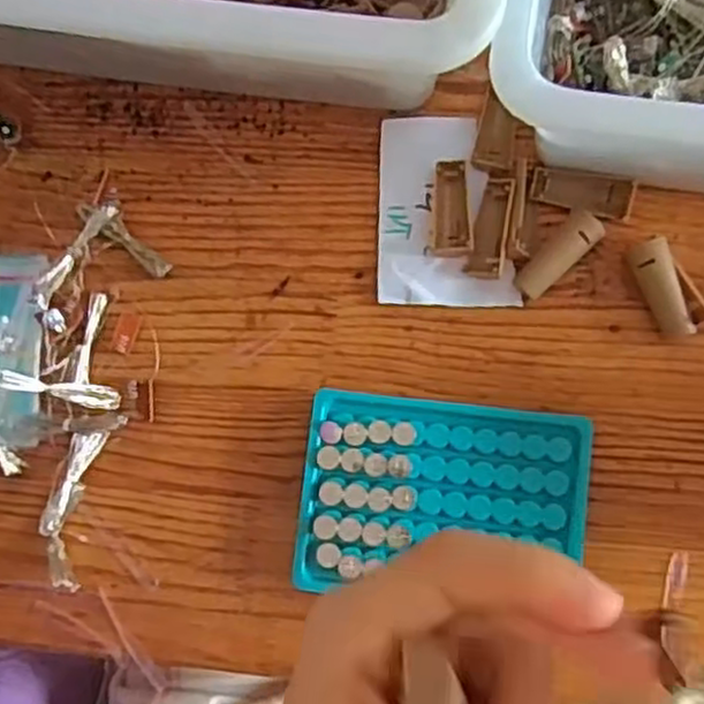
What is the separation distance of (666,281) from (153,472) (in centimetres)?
27.1

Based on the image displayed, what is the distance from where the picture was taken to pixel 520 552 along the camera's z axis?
0.164m

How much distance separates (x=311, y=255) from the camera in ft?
1.397

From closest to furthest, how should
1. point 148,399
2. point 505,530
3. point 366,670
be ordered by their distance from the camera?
point 366,670
point 505,530
point 148,399

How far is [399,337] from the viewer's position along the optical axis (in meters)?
0.414

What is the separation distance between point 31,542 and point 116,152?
0.209 meters

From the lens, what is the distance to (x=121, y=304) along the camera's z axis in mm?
428

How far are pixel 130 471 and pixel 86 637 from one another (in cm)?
8.4

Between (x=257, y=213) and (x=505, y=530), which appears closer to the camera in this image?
(x=505, y=530)

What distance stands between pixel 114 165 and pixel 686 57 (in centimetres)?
29.0

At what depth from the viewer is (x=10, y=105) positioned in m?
0.453

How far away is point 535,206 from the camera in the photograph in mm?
411

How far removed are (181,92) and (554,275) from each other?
223 mm

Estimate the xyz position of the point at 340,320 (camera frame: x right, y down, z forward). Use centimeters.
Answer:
(-0.6, -1.6, 41.9)

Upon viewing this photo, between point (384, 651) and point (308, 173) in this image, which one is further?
point (308, 173)

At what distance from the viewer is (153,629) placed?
405mm

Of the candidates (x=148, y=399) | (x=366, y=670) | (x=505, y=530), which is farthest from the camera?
(x=148, y=399)

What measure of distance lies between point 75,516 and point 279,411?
0.117 meters

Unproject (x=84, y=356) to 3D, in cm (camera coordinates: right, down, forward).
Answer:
(-13.8, 0.2, 42.2)

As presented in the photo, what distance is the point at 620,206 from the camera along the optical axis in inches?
16.08

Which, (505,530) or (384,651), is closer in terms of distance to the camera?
(384,651)

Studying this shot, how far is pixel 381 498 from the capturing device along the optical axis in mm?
384

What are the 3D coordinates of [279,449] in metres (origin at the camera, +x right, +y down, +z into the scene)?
(-0.037, 0.049, 0.411)
